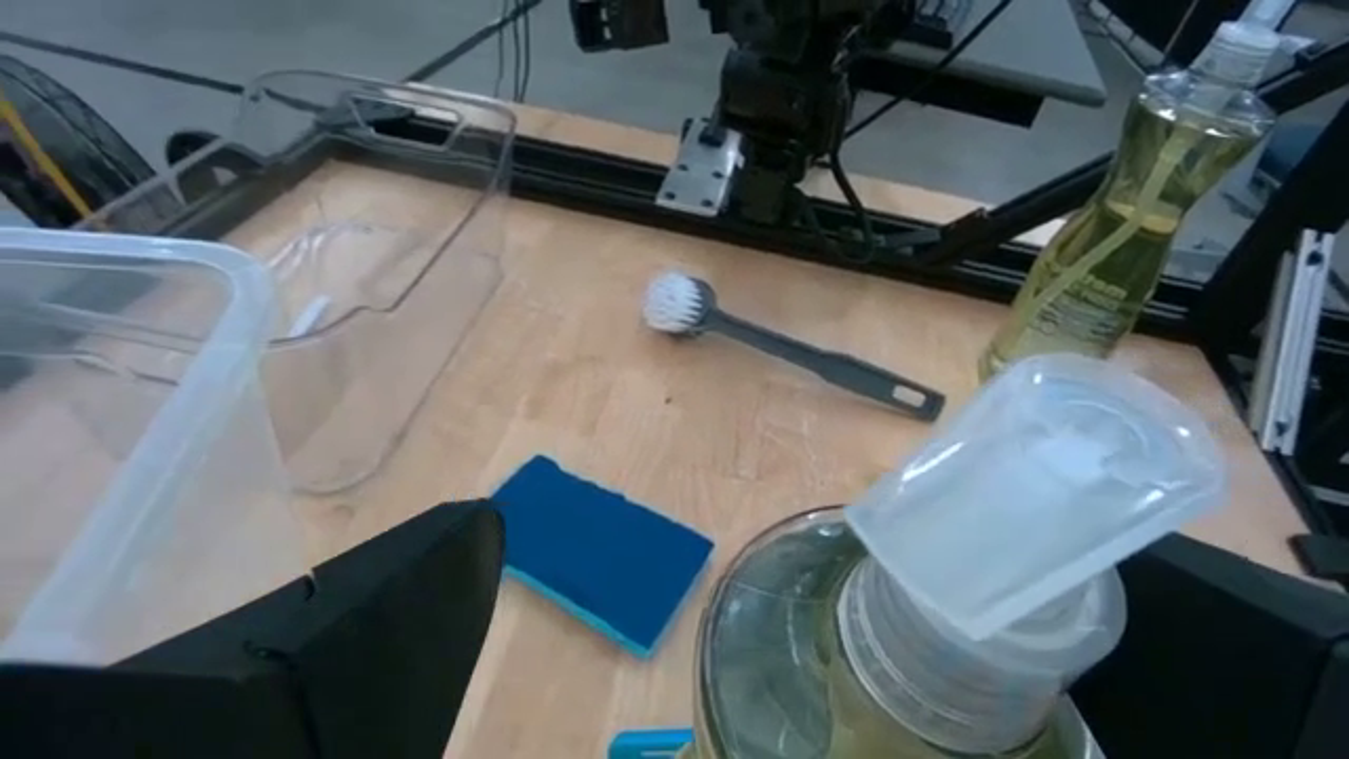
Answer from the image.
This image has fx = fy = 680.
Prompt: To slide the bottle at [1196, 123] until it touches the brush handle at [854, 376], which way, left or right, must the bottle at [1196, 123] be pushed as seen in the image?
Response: left

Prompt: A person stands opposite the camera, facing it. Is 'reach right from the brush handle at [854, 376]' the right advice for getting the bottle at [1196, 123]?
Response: no

